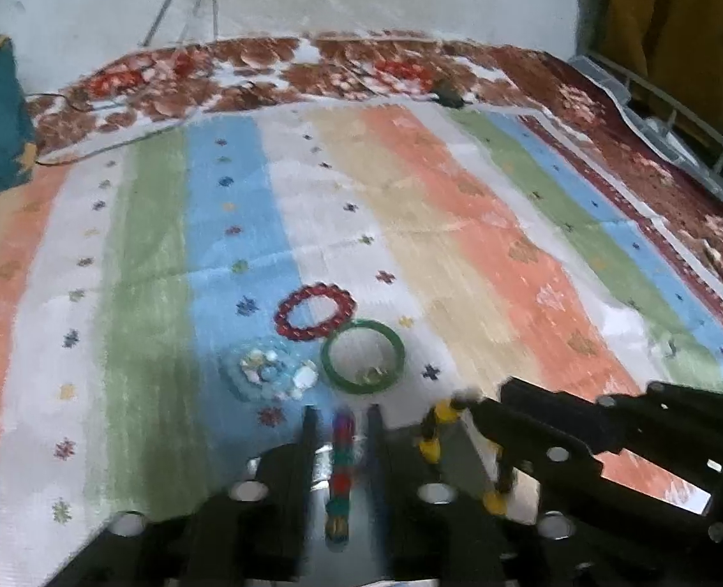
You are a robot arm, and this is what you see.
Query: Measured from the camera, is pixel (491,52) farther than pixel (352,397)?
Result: yes
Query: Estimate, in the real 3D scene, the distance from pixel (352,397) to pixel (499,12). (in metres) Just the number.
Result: 1.200
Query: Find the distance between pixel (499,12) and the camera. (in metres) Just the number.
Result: 0.915
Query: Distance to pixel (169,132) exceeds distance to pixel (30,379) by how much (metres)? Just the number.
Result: 0.329
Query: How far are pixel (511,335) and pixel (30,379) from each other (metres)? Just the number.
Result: 0.484
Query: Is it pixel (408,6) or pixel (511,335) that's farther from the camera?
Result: pixel (408,6)
